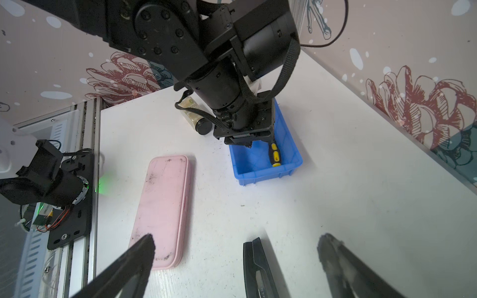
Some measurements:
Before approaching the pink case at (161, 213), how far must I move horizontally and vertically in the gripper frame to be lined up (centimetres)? 14.1 to the left, 16.0 down
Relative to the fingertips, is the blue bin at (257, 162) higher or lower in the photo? higher
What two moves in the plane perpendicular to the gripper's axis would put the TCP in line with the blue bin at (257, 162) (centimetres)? 4.9 to the right, 11.6 down
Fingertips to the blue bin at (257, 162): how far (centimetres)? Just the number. 29.6
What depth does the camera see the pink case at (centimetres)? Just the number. 31.4
